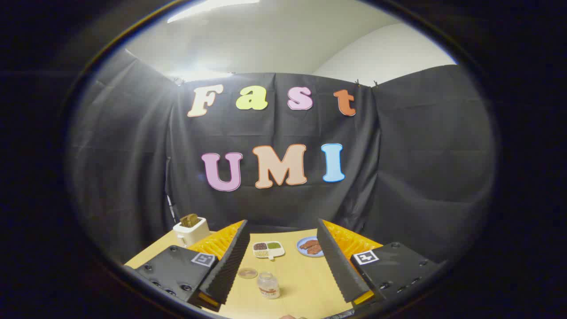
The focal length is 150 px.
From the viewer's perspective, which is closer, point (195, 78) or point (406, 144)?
point (406, 144)

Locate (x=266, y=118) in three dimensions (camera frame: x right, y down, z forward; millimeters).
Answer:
(-145, -379, 977)

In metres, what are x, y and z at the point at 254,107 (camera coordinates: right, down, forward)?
(-0.241, -0.485, 0.971)

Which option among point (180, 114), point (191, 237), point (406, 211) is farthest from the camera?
point (180, 114)

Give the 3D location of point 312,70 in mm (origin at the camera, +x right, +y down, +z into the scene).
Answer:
(475, -2005, 2115)

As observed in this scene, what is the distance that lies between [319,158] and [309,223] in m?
0.545

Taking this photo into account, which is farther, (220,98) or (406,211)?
(220,98)

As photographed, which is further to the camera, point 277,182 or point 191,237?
point 277,182

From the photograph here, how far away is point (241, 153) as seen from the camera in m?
0.961

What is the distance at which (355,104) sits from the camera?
3.422 feet

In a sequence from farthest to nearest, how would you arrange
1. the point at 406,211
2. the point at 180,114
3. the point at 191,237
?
1. the point at 180,114
2. the point at 406,211
3. the point at 191,237

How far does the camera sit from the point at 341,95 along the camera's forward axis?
1.044 meters

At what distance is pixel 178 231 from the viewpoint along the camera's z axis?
48.3 centimetres

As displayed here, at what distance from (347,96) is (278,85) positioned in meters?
0.591

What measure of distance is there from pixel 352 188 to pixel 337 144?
0.385 m

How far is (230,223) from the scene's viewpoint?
3.120 feet

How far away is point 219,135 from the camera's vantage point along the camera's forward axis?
0.951m

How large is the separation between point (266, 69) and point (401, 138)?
2.319 m

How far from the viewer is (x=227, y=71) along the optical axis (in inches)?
67.54

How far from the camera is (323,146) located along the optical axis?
994 mm

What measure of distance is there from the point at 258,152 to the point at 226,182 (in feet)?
1.087

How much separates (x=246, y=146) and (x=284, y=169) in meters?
0.317

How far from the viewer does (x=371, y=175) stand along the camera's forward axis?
99.8 cm
